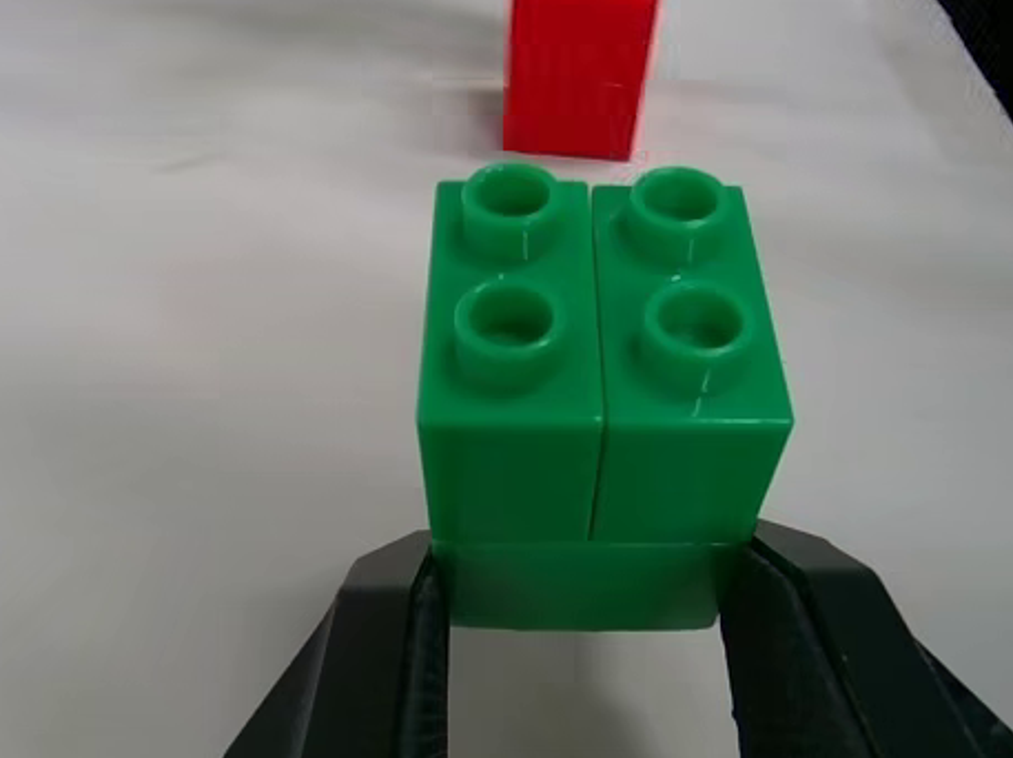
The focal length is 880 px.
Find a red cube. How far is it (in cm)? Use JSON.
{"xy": [581, 60], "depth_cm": 18.6}
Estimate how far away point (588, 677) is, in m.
0.112
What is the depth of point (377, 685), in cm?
6.9
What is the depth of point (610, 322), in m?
0.084
